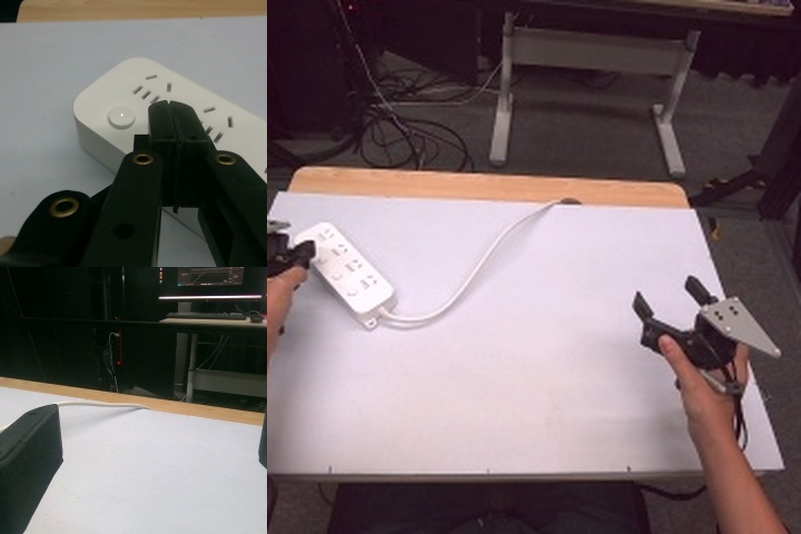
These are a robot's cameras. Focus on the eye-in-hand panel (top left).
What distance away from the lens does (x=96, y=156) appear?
14.7 centimetres

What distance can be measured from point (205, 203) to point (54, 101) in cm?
13.7

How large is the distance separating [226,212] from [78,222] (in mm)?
37

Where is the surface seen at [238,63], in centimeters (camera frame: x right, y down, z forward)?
(9.4, -6.3, 20.8)

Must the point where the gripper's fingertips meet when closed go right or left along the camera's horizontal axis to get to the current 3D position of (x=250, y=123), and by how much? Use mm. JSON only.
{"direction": "right", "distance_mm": 47}

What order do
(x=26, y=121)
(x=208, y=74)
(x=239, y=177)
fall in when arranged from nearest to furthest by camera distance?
(x=239, y=177)
(x=26, y=121)
(x=208, y=74)

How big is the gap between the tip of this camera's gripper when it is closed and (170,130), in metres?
0.029

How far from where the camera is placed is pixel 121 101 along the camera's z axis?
0.453 feet

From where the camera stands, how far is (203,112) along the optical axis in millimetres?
133

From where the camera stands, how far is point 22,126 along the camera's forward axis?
166mm

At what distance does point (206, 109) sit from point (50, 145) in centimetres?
9.9

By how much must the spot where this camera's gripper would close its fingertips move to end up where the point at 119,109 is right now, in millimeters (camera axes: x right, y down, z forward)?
(-26, -20, 21)

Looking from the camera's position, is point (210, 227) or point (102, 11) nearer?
point (210, 227)

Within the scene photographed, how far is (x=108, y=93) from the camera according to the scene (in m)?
0.142

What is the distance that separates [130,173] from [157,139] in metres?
0.017

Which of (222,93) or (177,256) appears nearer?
(177,256)

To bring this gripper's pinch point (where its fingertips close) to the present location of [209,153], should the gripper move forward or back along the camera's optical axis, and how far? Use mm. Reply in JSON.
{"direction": "back", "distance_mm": 35}

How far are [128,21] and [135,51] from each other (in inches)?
1.97

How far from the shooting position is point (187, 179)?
8.2cm

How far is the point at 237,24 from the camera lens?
246 mm

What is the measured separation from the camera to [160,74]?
0.493 ft

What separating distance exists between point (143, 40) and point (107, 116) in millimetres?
122

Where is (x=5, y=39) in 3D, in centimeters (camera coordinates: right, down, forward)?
(-11.2, -8.3, 21.9)

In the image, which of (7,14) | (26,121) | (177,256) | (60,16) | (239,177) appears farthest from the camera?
(7,14)

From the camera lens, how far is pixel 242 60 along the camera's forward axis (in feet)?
0.688

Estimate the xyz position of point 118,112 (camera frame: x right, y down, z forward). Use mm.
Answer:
(-8, -11, 131)
